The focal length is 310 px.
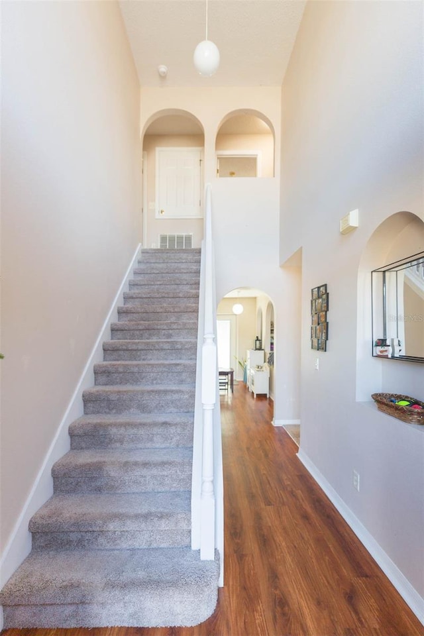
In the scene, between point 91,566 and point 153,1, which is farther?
point 153,1

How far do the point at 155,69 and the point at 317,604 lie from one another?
226 inches

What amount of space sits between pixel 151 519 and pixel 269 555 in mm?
806

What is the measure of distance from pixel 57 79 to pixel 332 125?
2.14 meters

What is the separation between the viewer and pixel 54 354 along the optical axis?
1.97 metres

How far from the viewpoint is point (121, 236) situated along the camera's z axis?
3543mm

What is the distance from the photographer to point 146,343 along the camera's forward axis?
290 cm

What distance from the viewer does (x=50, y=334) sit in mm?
1918

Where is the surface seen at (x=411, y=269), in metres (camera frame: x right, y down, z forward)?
(1.17, -0.29, 1.79)

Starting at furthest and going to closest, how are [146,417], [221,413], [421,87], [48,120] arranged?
[221,413]
[146,417]
[48,120]
[421,87]

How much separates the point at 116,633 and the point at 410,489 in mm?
1607

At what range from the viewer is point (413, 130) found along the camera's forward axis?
1599 mm

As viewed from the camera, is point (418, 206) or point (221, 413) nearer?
point (418, 206)

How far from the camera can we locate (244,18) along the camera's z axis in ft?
11.6

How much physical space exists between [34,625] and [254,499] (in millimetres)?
1618

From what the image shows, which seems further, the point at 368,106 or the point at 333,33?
the point at 333,33

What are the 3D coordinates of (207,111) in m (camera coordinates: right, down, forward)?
(-0.07, -3.06, 4.52)

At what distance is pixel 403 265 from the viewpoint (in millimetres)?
1853

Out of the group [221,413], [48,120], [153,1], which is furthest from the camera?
[221,413]

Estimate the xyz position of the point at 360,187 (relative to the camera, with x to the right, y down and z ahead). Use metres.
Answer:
(1.05, -0.92, 2.14)

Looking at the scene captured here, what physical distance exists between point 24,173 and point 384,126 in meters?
2.09

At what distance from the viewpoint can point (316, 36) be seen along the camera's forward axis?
305 centimetres

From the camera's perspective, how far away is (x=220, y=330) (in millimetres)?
9492
